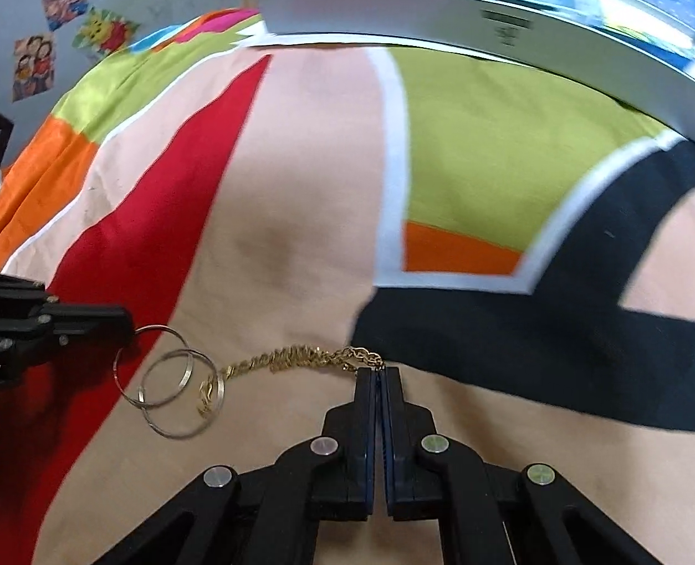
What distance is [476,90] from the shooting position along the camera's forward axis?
0.461 feet

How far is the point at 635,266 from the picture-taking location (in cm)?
9.9

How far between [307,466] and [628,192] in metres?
0.153

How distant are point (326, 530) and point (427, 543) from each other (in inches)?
1.46

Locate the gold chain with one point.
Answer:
(293, 357)

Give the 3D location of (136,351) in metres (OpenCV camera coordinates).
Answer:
(-0.111, 0.035, 0.150)

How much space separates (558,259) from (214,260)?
163 mm

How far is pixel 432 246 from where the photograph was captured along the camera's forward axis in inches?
5.42

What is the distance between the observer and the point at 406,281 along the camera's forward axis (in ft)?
0.468

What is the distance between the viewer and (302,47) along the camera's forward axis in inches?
7.76

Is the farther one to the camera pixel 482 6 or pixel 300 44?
pixel 300 44

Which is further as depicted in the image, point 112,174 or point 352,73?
point 112,174

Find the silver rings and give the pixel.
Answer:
[171, 388]

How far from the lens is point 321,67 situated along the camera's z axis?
0.606 ft

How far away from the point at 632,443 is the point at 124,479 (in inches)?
8.44

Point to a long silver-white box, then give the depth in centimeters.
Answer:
(492, 30), 12.6 centimeters

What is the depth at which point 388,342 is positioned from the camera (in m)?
0.134

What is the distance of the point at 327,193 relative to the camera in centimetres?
16.3

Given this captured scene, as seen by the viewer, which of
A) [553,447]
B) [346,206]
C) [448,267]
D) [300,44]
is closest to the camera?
[553,447]

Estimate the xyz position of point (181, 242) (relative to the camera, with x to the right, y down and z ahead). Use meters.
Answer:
(-0.096, -0.023, 0.179)
